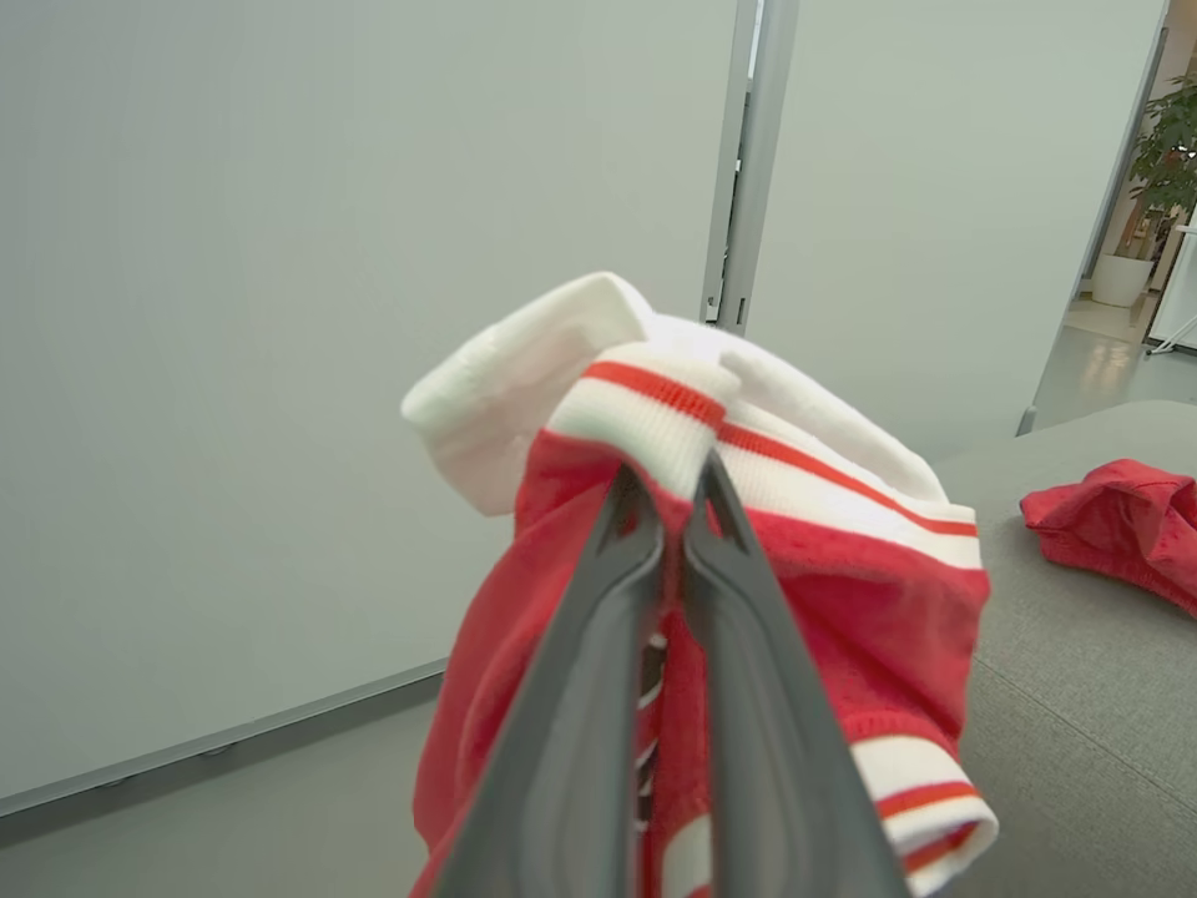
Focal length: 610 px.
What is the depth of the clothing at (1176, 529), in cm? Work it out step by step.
Physical size ≈ 9.1 cm
Opposite edges: (1152, 591), (1196, 483)
Size in pixels = √((1196 - 1152)² + (591 - 483)²) = 117 px
Depth = focal length · physical size / size in pixels = 610 · 9.1 / 117 = 47.4 cm
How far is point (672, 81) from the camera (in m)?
0.62
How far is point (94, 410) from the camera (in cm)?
44.5
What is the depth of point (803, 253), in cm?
82.2
